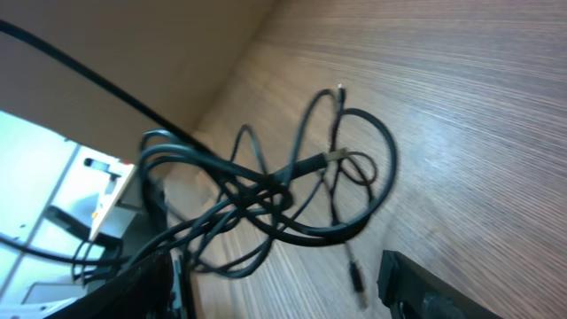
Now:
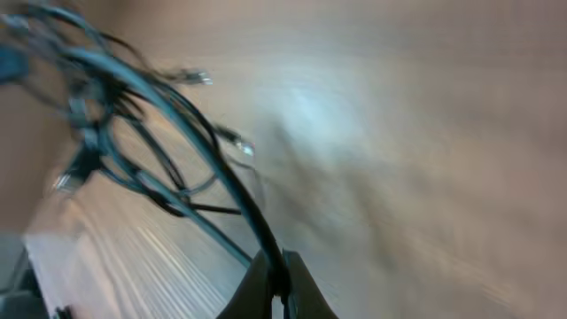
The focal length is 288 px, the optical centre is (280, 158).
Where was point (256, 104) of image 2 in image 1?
[426, 136]
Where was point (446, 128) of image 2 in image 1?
out of view
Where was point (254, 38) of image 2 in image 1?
[440, 57]
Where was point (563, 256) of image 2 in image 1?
out of view
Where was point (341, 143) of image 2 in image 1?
[554, 230]
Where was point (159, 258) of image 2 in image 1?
[276, 258]
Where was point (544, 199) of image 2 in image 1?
out of view
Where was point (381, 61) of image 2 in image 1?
out of view
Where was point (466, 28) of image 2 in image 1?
out of view
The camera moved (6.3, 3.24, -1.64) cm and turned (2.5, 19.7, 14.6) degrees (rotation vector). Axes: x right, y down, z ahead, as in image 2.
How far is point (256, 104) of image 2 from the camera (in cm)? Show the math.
Same point in image 1: (426, 136)
Lens distortion: small
Corrected for the turn = (426, 136) rotated by (-2.5, -19.7, -14.6) degrees = (309, 130)
Disparity in x = 309 - 256 = 53 px
Pixels from centre = 309 - 280 = 29 px
Depth = (focal length × move right - pixels from centre × move ahead) / disparity = (288 × 6.3 - 29 × (-1.64)) / 53 = (1814.4 - (-47.56)) / 53 = 1861.96 / 53 = 35.1 cm
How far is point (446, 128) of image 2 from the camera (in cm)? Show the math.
Same point in image 1: out of view, so can't triangulate
Depth ≈ 21.5 cm
